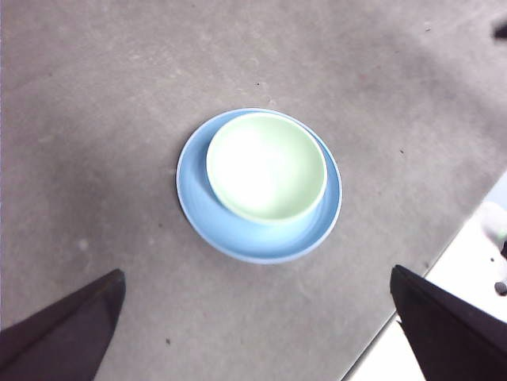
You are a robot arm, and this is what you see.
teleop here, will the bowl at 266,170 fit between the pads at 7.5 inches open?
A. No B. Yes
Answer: B
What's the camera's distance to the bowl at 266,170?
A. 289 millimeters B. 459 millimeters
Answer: B
